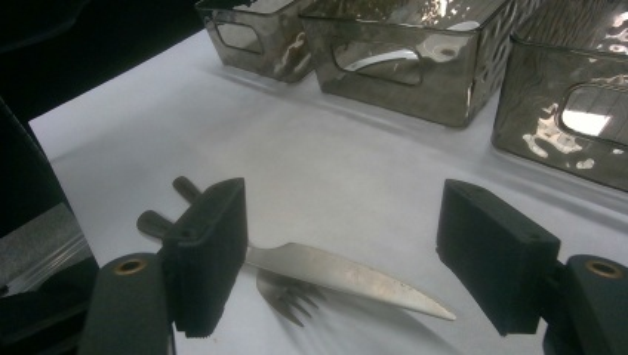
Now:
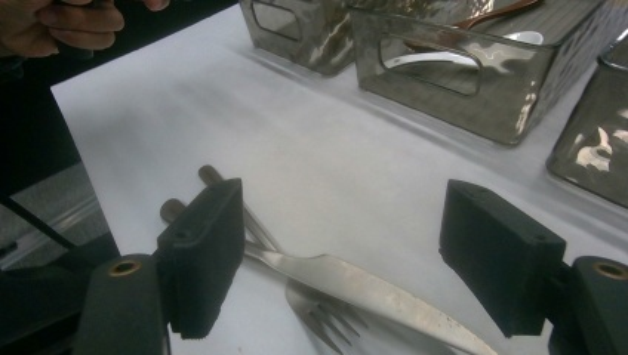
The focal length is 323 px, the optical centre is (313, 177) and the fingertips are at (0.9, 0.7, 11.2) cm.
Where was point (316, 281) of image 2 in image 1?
[282, 268]
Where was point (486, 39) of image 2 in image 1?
[421, 31]
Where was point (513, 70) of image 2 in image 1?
[447, 56]
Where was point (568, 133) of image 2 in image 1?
[503, 109]
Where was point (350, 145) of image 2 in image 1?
[314, 144]
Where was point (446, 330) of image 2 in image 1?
[400, 295]
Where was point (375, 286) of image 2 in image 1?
[336, 265]
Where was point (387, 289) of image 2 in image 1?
[346, 266]
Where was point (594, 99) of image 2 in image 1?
[517, 75]
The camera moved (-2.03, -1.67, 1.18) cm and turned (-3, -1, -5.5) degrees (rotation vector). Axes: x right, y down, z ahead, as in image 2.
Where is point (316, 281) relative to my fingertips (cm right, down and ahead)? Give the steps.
Match in image 1: (282, 268)
Lens distortion: small
With the camera's turn undone = (282, 268) rotated by (3, 1, 5.5) degrees = (280, 247)
Shift in x = 280 - 316 = -36 px
Pixels from centre = 280 - 313 = -33 px
Depth = (focal length · move right - pixels from centre · move ahead) / shift = (323 · (-2.03) - (-33) · 1.18) / (-36) = (-655.69 - (-38.94)) / (-36) = -616.75 / (-36) = 17.1 cm
Right of the camera = (x - centre x) · depth / focal length = (316 - 313) · 17.1 / 323 = 0.2 cm
Down from the camera = (y - centre y) · depth / focal length = (281 - 177) · 17.1 / 323 = 5.5 cm
From the fingertips = (right, down, depth) - fingertips = (0.2, 5.5, 17.1) - (0.9, 0.7, 11.2) = (-0.7, 4.8, 5.9) cm
Is that point where the fingertips would close? no
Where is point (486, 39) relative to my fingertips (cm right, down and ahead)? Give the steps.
Match in image 1: (421, 31)
Lens distortion: small
With the camera's turn undone = (421, 31) rotated by (3, 1, 5.5) degrees = (445, 21)
Shift in x = 445 - 486 = -41 px
Pixels from centre = 445 - 313 = 132 px
Depth = (focal length · move right - pixels from centre · move ahead) / shift = (323 · (-2.03) - 132 · 1.18) / (-41) = (-655.69 - 155.76) / (-41) = -811.45 / (-41) = 19.8 cm
Right of the camera ≈ 10.7 cm
Down from the camera ≈ -8.6 cm
From the fingertips = (right, down, depth) - fingertips = (10.7, -8.6, 19.8) - (0.9, 0.7, 11.2) = (9.8, -9.3, 8.6) cm
Is that point where the fingertips would close? no
